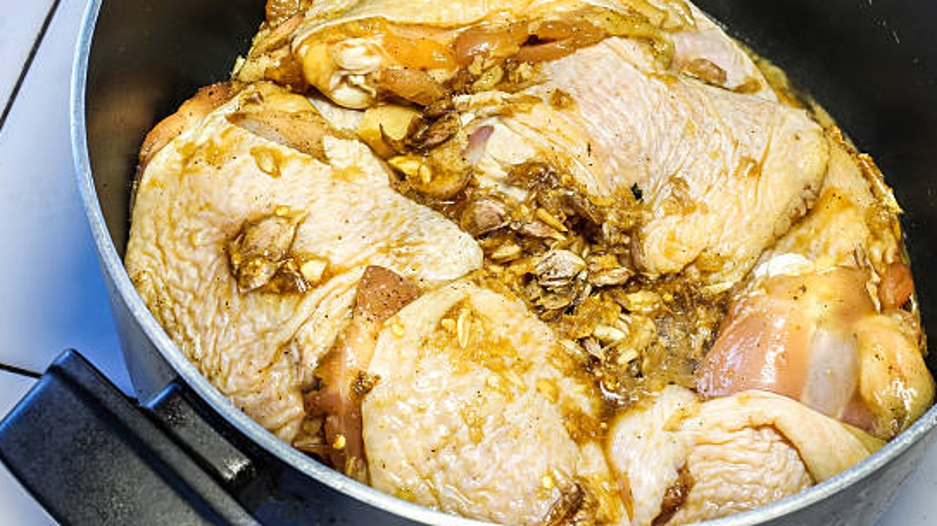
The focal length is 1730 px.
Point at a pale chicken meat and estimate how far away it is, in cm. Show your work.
Location: (478, 18)
Edges: (266, 23), (706, 18)
Apparent span = √((706 − 266)² + (23 − 18)²) = 440 px
Real span ≈ 13.4 cm
Distance from the camera = focal length × real span ÷ apparent span = 1730 × 13.4 ÷ 440 = 52.7 cm
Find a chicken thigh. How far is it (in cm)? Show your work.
Location: (665, 156)
Edges: (471, 97), (810, 204)
Apparent span = √((810 − 471)² + (204 − 97)²) = 355 px
Real span ≈ 10.5 cm
Distance from the camera = focal length × real span ÷ apparent span = 1730 × 10.5 ÷ 355 = 51.2 cm
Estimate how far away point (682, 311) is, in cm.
51.3
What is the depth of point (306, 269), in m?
0.48
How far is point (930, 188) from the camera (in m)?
0.56
